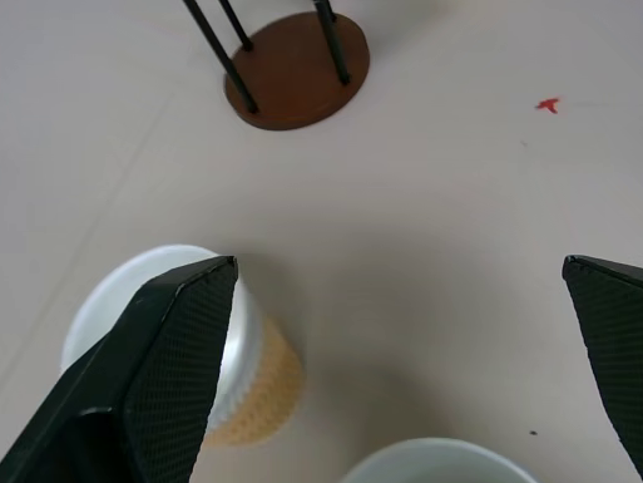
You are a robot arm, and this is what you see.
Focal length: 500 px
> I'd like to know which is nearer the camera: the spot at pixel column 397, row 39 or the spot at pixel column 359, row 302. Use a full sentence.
Of the spot at pixel column 397, row 39 and the spot at pixel column 359, row 302, the shallower in depth is the spot at pixel column 359, row 302.
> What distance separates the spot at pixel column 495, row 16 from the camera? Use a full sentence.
Seen from the camera, the spot at pixel column 495, row 16 lies at a depth of 318 millimetres.
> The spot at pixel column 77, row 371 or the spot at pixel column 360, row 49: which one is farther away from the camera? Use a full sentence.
Checking the spot at pixel column 77, row 371 against the spot at pixel column 360, row 49, the farther from the camera turns out to be the spot at pixel column 360, row 49.
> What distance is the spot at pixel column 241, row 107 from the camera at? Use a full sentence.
Seen from the camera, the spot at pixel column 241, row 107 lies at a depth of 349 millimetres.
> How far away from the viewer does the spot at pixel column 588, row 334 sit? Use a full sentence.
The distance from the camera to the spot at pixel column 588, row 334 is 91 millimetres.
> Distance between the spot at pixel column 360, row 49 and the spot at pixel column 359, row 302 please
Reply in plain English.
Straight-line distance, the spot at pixel column 360, row 49 to the spot at pixel column 359, row 302: 182 millimetres.
